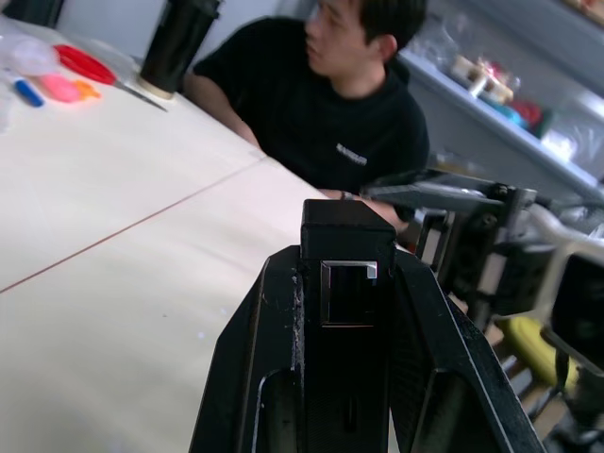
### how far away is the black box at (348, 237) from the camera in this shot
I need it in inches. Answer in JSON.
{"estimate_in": 3.2}

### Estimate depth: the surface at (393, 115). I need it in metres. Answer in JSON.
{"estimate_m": 0.861}

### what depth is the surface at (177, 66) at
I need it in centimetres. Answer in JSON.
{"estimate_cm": 61.8}

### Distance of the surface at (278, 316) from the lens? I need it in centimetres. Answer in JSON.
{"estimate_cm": 6.6}

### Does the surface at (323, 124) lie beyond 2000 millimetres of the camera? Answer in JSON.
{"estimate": false}

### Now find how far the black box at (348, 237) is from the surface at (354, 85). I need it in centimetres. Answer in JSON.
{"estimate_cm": 81.4}

